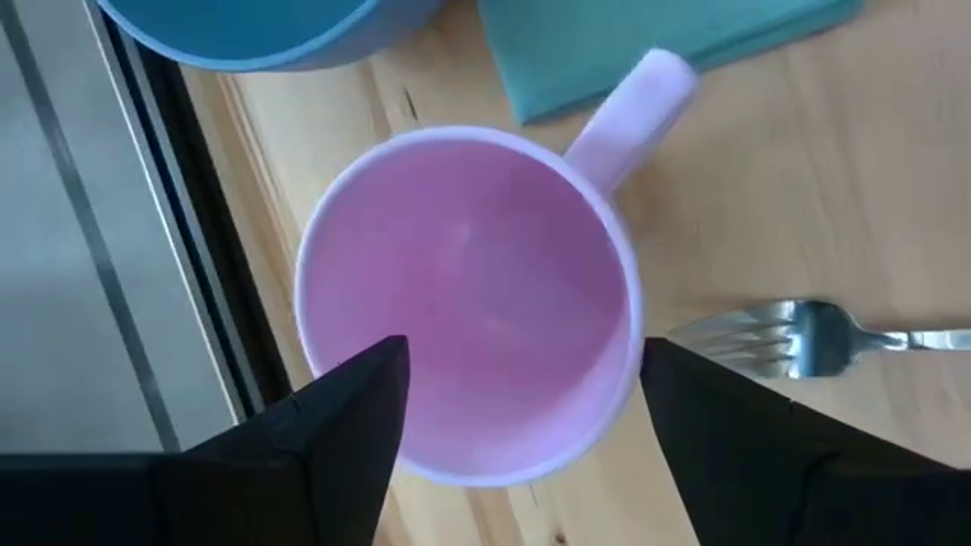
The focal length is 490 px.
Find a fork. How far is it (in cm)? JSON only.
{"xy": [791, 338], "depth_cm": 18.1}
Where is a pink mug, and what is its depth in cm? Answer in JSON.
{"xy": [466, 251], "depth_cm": 16.2}
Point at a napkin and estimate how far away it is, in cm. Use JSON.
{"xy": [568, 44], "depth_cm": 18.3}
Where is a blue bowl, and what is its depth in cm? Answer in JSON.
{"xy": [220, 35], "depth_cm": 17.2}
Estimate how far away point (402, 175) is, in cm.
13.2
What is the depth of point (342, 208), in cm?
12.9
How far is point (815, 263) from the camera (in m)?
0.176
